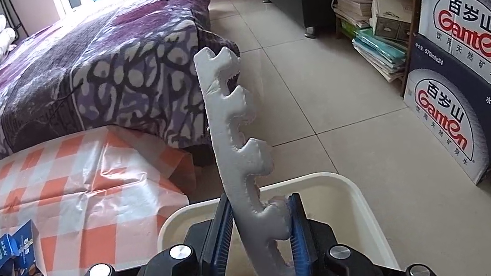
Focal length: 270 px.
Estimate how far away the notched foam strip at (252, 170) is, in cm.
12.0
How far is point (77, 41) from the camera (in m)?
0.597
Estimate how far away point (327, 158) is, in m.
0.647
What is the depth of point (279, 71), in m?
0.972
